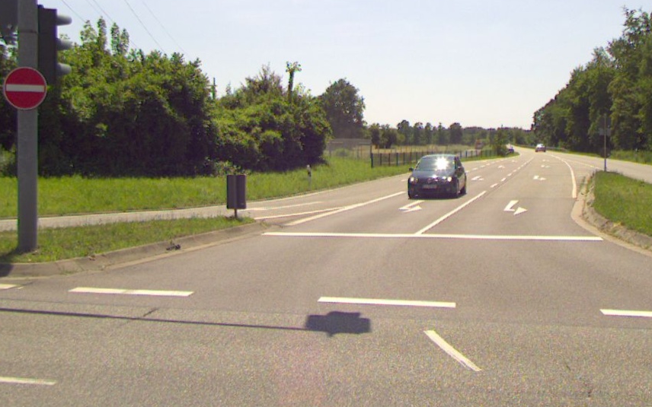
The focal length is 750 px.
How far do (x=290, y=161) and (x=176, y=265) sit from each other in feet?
87.1

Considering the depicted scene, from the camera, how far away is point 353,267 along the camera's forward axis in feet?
32.5

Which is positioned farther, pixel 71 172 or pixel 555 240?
pixel 71 172

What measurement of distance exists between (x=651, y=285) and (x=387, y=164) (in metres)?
39.6

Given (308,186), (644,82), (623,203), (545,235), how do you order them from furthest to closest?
(644,82) → (308,186) → (623,203) → (545,235)

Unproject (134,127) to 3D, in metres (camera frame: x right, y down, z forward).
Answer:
(-8.00, -3.09, 31.31)

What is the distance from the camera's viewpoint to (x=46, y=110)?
28796 millimetres

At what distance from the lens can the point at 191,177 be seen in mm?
28606

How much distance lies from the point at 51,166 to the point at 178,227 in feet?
55.4

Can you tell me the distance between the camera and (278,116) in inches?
1441

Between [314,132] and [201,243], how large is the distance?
29.4 meters

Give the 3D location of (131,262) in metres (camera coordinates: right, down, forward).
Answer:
(-2.65, 0.77, 10.36)

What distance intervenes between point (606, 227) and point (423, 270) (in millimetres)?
6480

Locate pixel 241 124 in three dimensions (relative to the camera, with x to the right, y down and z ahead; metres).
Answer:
(-4.11, -3.68, 36.07)

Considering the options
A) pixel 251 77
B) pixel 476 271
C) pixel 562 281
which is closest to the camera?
pixel 562 281

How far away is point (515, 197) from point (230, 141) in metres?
15.9

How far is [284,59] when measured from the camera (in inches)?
1570

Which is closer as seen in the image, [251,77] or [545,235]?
[545,235]

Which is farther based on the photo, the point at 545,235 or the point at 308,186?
the point at 308,186

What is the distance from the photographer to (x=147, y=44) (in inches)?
1335

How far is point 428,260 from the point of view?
35.1 ft

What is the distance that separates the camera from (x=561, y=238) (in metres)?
13.3

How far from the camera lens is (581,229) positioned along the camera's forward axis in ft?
48.1
